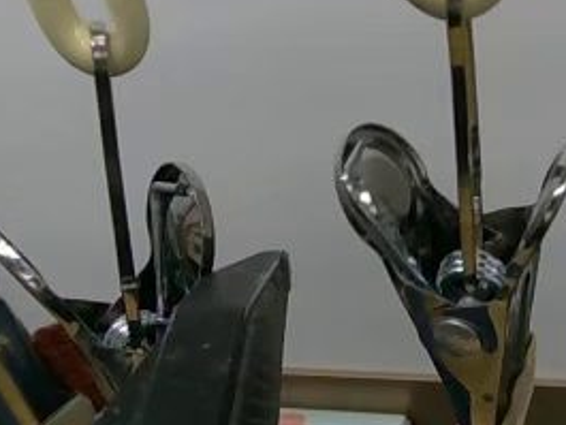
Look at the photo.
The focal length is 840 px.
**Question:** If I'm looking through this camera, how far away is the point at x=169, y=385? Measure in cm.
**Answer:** 7.4 centimeters

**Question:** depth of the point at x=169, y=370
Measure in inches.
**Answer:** 3.0 inches

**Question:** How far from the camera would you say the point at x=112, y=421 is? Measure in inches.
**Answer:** 2.9 inches

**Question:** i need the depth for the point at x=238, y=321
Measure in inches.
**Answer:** 3.2 inches

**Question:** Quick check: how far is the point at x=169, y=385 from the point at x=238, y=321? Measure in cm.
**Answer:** 1.0 centimeters

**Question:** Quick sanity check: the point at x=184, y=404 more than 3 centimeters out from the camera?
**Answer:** yes

